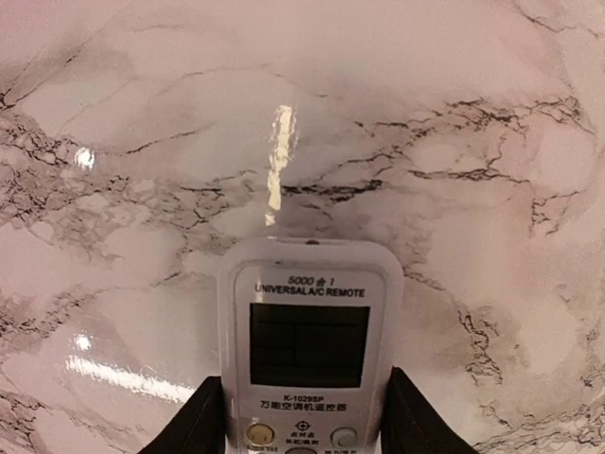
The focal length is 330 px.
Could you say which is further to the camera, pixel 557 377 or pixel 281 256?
pixel 557 377

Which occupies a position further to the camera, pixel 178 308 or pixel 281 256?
pixel 178 308

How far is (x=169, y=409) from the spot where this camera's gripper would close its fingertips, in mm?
59

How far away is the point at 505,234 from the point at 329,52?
0.09 metres

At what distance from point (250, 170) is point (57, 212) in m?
0.08

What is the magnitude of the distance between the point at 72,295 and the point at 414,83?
0.15 metres

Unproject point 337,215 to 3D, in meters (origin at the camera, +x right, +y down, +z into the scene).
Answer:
(0.013, -0.003, 0.100)

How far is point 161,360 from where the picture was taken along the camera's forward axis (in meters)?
0.11

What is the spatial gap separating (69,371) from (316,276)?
12.1cm

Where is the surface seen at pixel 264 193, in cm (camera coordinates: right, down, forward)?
(-1.0, -1.0, 10.0)

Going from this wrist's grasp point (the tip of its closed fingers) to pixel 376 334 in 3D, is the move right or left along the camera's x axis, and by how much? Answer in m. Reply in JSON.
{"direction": "right", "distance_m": 0.019}

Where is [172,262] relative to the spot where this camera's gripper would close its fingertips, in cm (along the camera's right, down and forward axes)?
(-4.3, -3.9, 0.9)

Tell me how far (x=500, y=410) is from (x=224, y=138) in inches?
6.04

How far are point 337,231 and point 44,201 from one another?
11.3 cm

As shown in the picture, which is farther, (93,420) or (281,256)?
(93,420)

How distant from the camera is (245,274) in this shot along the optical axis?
79mm

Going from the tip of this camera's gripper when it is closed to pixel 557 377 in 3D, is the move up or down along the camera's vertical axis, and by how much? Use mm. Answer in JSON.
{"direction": "down", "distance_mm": 18}

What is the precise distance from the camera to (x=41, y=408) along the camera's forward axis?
114 millimetres

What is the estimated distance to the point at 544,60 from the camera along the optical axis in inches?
3.57

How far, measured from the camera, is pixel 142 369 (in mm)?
108

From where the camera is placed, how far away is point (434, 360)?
10.3 cm

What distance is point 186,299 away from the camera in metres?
0.10

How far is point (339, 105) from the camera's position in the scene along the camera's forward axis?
0.316 feet

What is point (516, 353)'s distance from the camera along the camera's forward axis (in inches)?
4.02

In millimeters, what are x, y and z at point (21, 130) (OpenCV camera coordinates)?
(-116, -40, 100)
